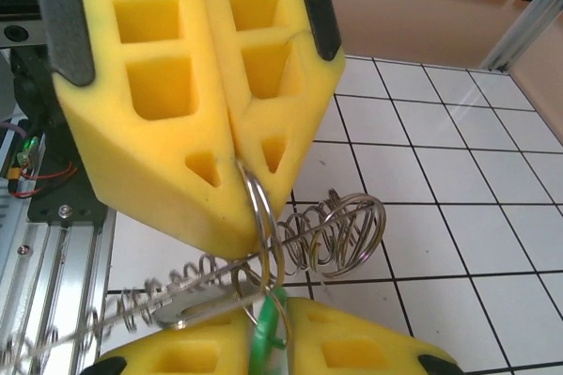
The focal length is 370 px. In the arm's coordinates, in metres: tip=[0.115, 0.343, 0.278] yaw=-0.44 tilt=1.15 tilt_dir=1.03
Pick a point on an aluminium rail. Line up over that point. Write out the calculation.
Aluminium rail: at (18, 263)
Spot straight below the gripper: below the picture
Gap right in the picture ≈ -0.174 m
Gap up in the picture ≈ 0.123 m
Picture right, in the arm's axes = (cos(yaw), sin(yaw)) = (cos(-0.44), sin(-0.44)) = (0.905, -0.426)
Picture up, in the arm's axes = (-sin(yaw), cos(yaw)) = (0.426, 0.905)
Move = gap right × picture right + gap up × picture up = -0.174 × (0.905, -0.426) + 0.123 × (0.426, 0.905) = (-0.105, 0.185) m
New position = tip + move = (0.115, 0.343) + (-0.105, 0.185) = (0.010, 0.528) m
Length of the move = √((-0.105)² + 0.185²) = 0.213 m
Lined up before moving (within 0.02 m)? 0.213 ≥ 0.02, so no
